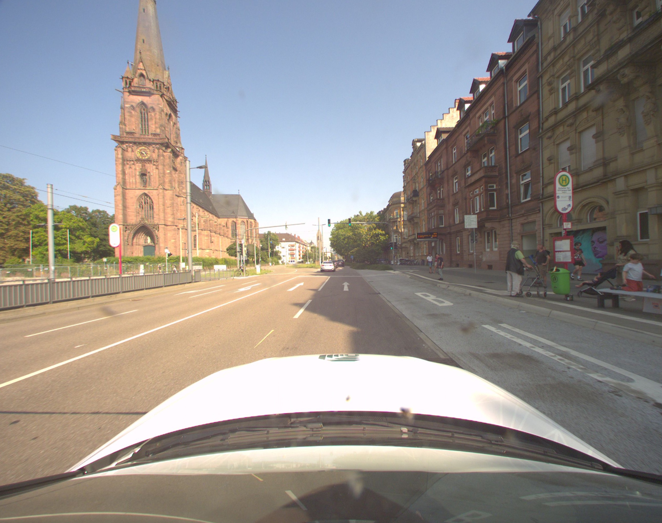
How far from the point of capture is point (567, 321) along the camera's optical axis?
5.14m

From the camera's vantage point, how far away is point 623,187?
37.2 ft

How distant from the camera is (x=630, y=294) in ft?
16.9

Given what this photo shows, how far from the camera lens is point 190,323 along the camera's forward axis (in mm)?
6213

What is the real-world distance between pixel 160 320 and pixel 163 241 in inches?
2607

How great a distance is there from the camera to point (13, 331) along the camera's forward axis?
6.36 metres

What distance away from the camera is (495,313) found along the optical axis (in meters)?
6.23

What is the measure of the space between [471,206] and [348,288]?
1689 centimetres

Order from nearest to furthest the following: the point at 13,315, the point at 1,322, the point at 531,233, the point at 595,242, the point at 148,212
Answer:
the point at 1,322 → the point at 13,315 → the point at 595,242 → the point at 531,233 → the point at 148,212

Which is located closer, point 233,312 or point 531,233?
point 233,312

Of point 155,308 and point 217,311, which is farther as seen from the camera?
point 155,308

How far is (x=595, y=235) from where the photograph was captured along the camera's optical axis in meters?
13.9

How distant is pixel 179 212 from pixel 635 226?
3234 inches

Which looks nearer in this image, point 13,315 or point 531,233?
point 13,315

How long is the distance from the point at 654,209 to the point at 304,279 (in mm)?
18544

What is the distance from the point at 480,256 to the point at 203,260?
180 feet

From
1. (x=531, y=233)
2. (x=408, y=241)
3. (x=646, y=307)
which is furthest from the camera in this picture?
(x=408, y=241)

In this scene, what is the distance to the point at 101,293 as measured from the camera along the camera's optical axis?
11232 mm

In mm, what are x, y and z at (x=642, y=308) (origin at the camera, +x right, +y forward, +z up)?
(6626, 5353, -1033)

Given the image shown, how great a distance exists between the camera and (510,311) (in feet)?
20.9

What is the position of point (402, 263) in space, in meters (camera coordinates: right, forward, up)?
(12.69, 46.88, -0.71)

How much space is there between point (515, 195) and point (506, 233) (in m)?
2.92

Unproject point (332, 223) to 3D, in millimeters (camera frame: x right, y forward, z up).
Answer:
(-359, 27565, 4055)
